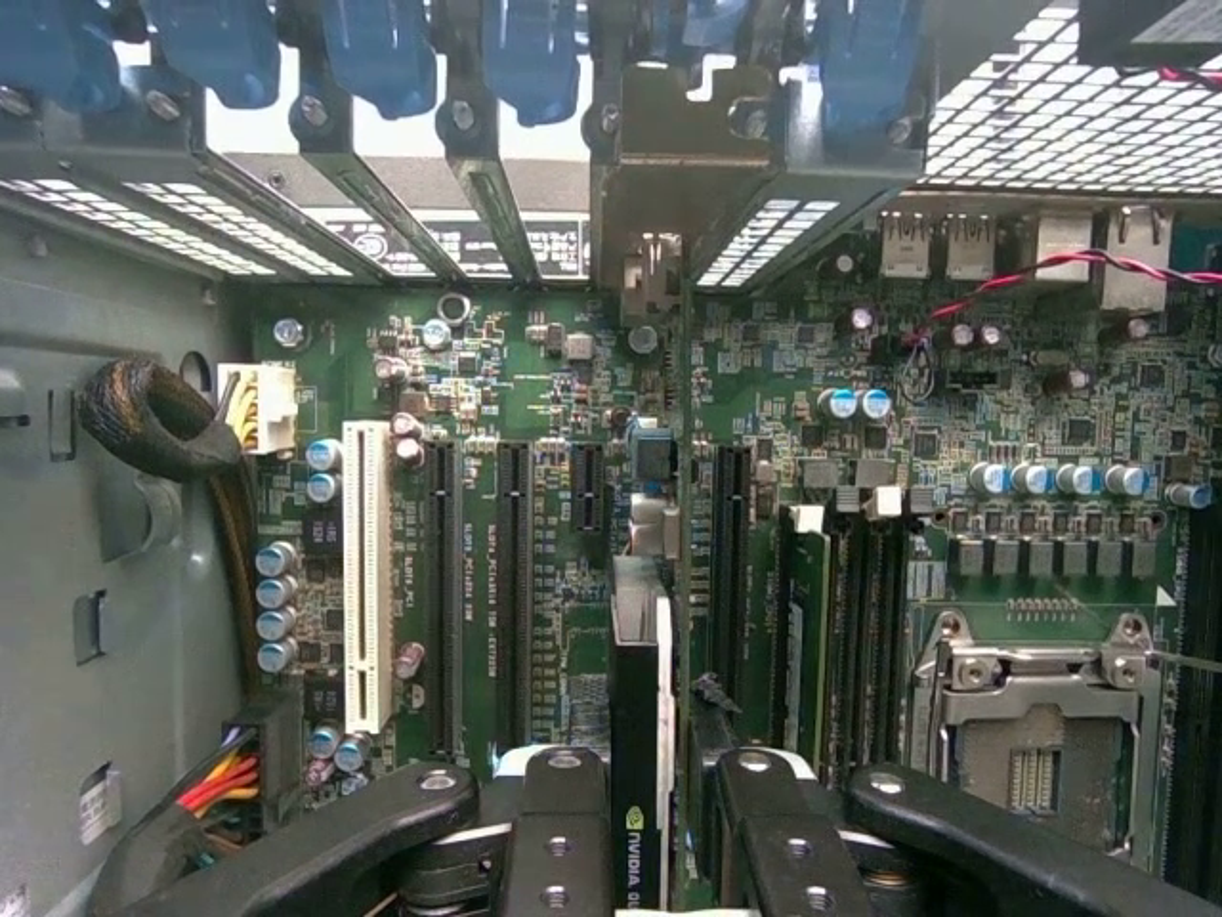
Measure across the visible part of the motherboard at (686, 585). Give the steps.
True span ≈ 27.0 cm
Edge pixels: (262, 605), (1184, 562)
Span in the image = √((1184 − 262)² + (605 − 562)²) = 923 px
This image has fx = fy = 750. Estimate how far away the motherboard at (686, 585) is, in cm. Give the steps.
Distance from the camera = focal length × true span / span in the image = 750 × 27.0 / 923 = 21.9 cm
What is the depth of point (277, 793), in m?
0.200
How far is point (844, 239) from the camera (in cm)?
20.5
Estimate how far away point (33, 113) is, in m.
0.101
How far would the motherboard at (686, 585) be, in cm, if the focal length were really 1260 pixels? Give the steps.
Distance from the camera = focal length × true span / span in the image = 1260 × 27.0 / 923 = 36.9 cm
